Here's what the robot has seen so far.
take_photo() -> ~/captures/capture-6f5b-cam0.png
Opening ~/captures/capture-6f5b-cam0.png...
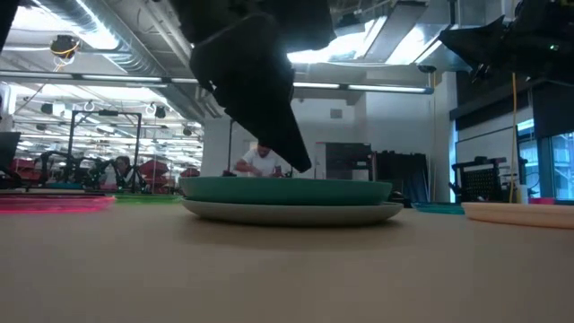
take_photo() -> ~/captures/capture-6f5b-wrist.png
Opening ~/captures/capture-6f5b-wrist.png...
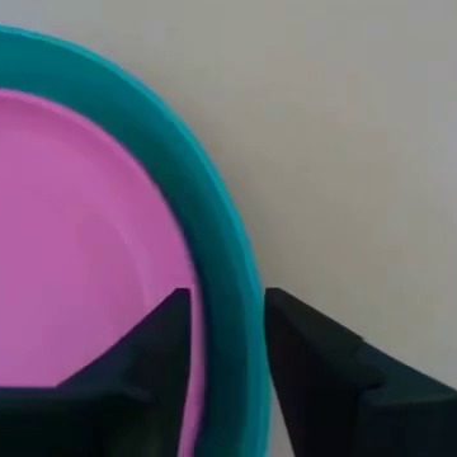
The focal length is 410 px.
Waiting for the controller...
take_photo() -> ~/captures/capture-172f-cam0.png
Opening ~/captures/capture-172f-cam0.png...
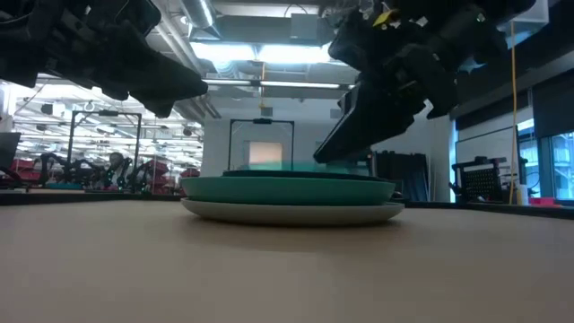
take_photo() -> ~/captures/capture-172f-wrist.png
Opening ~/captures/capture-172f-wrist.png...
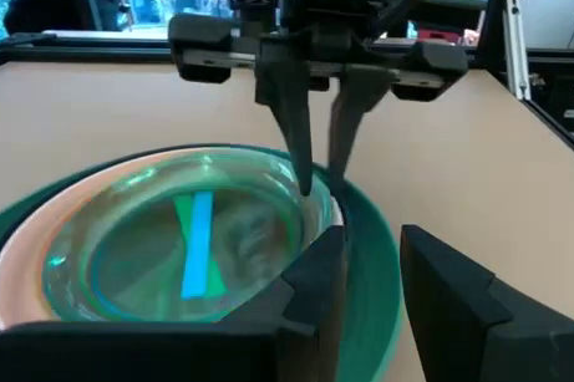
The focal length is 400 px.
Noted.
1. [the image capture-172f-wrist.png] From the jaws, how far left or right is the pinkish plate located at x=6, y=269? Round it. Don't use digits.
eighteen centimetres to the left
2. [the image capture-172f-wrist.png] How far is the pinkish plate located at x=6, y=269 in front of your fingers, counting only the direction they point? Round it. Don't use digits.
eight centimetres
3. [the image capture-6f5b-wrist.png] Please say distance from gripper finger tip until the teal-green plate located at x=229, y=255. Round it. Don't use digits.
two centimetres
